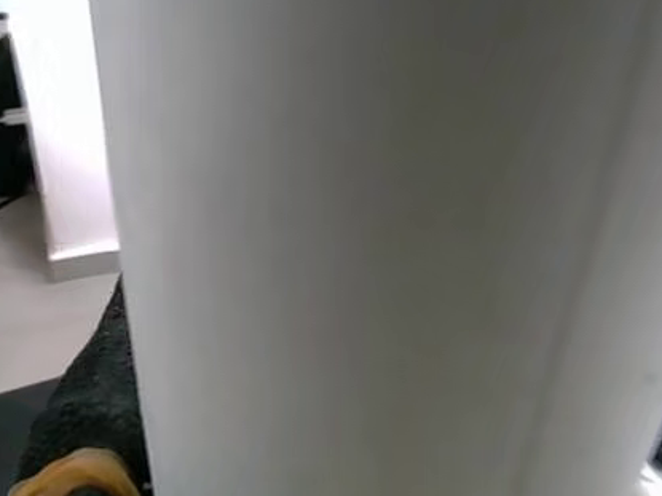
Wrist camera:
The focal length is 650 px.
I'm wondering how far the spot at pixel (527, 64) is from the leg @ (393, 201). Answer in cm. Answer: about 1.0 centimetres
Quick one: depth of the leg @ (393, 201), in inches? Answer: about 1.5 inches
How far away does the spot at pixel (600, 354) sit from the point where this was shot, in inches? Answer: about 1.9 inches
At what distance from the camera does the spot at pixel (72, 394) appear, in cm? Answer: about 6.8 centimetres
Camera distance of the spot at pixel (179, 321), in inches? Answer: about 1.9 inches
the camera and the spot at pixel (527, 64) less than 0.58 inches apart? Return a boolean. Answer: false
